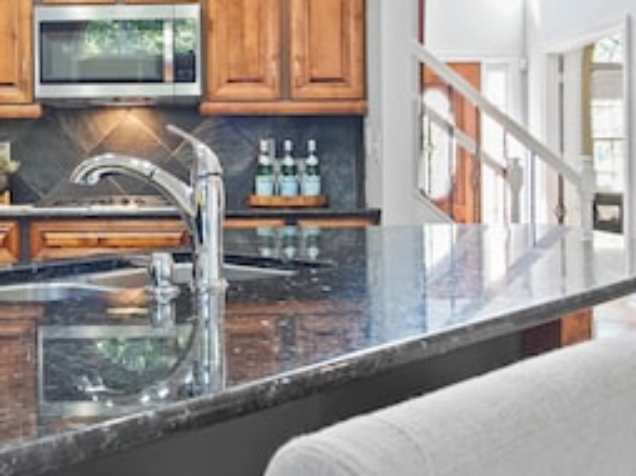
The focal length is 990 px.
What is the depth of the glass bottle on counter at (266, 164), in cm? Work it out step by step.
Edge pixels: (265, 138), (264, 197)
Real span ≈ 27.5 cm
Apparent span = √((265 - 264)² + (197 - 138)²) = 59 px
Distance = focal length × real span / apparent span = 990 × 27.5 / 59 = 461.4 cm
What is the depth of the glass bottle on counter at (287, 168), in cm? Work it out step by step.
Edge pixels: (288, 139), (288, 198)
Real span ≈ 27.2 cm
Apparent span = 198 - 139 = 59 px
Distance = focal length × real span / apparent span = 990 × 27.2 / 59 = 456.4 cm
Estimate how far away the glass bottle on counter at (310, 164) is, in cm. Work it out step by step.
Edge pixels: (311, 139), (311, 197)
Real span ≈ 27.2 cm
Apparent span = 197 - 139 = 58 px
Distance = focal length × real span / apparent span = 990 × 27.2 / 58 = 464.3 cm
